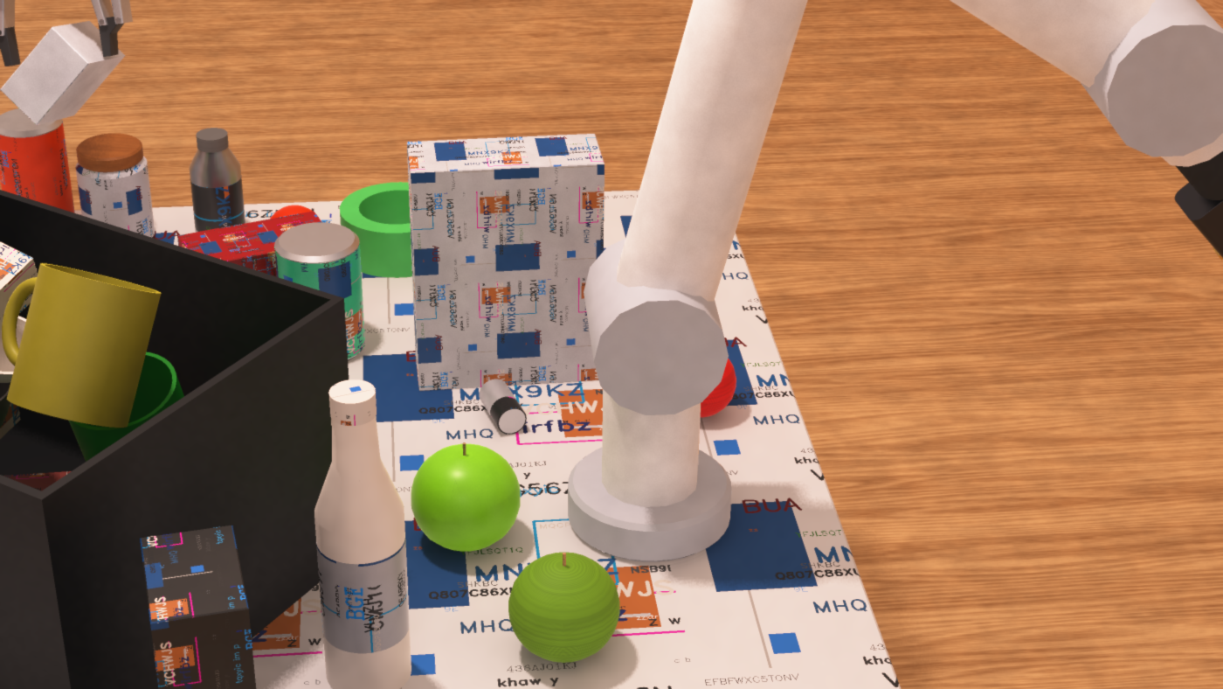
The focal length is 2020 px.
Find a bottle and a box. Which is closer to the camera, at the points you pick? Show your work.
Bottle: at (362, 553), depth ≈ 133.8 cm
Box: at (504, 258), depth ≈ 170.3 cm
Depths: 133.8 < 170.3
Closer: bottle
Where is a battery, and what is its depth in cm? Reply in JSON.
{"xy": [502, 407], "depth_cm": 168.9}
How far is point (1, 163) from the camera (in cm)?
195.0
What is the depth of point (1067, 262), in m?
3.30
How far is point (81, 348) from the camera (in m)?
1.35
